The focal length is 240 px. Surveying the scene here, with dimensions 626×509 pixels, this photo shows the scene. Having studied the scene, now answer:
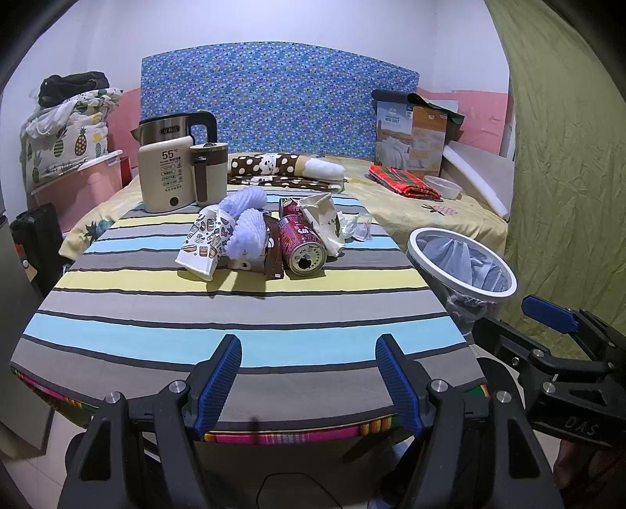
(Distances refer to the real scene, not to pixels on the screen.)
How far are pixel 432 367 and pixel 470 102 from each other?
1.679m

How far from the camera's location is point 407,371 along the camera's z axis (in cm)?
8.3

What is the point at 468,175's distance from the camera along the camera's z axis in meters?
1.104

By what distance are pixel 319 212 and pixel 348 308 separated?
6.10 inches

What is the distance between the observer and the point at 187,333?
0.686 feet

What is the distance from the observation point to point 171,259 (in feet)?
1.011

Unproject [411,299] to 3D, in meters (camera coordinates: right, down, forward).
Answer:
(0.127, 0.032, 0.285)

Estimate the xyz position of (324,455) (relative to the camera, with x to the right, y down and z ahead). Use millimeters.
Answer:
(39, 476, 504)

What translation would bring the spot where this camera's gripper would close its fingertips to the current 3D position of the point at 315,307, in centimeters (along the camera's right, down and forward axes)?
(0.7, 0.1, 13.1)

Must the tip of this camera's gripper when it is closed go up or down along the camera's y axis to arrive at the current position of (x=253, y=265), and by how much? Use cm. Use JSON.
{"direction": "up", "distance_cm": 4.6}

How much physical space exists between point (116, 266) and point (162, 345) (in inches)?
7.51

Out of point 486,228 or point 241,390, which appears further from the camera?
point 486,228

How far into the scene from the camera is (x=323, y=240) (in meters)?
0.324

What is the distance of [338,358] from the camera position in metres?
0.207

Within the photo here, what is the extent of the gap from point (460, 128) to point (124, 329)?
1.839 meters

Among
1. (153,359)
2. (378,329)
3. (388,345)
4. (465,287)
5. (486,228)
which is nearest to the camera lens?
(388,345)

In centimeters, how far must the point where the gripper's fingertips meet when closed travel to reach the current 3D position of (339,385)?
8.2

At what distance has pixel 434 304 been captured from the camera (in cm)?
28.2

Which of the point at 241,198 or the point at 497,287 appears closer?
the point at 241,198

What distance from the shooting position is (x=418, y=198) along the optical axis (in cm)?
97.5

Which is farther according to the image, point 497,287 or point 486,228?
point 486,228

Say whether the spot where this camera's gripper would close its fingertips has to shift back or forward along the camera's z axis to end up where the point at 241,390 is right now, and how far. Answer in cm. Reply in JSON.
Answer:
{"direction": "forward", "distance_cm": 4.0}

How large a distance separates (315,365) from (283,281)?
0.124 m

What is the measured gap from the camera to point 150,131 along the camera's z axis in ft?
1.143

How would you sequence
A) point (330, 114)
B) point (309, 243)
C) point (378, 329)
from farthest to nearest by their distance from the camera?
1. point (330, 114)
2. point (309, 243)
3. point (378, 329)

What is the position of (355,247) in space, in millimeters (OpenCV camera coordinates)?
(73, -44, 380)

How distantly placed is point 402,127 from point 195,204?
1.257m
